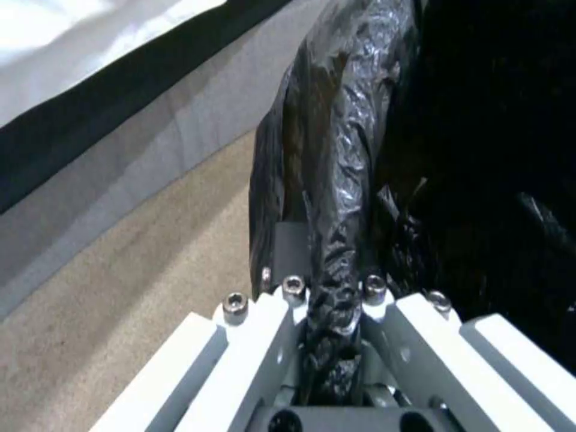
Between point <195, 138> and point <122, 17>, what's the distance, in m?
0.278 m
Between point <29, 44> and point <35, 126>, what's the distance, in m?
0.077 m
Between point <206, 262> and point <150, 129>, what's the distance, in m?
0.187 m
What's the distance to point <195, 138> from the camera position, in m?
0.548 m
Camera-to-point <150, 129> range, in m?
0.472 m
